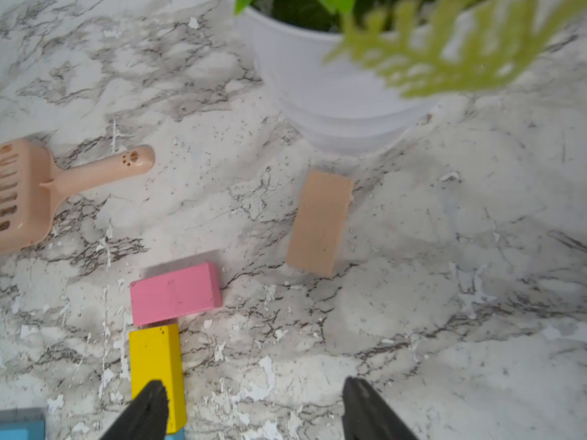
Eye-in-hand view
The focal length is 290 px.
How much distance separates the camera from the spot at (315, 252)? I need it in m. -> About 0.185 metres.
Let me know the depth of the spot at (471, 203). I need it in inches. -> Somewhere near 7.9 inches.
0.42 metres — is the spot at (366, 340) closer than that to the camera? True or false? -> True
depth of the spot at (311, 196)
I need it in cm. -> That's 19.3 centimetres.
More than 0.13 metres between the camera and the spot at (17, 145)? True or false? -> True
